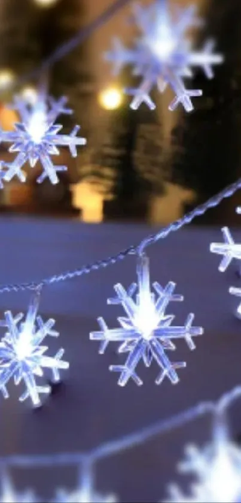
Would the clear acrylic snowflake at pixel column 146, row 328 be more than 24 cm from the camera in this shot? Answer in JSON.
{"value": true}
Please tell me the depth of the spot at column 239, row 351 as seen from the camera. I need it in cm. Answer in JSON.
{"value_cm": 45.4}
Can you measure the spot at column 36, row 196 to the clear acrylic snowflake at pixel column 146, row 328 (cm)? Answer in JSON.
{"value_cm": 8.7}
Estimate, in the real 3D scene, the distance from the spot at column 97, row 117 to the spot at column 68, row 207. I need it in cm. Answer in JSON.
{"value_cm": 4.2}
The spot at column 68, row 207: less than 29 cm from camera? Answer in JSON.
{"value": false}
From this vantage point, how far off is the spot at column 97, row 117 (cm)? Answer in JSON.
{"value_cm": 46.0}
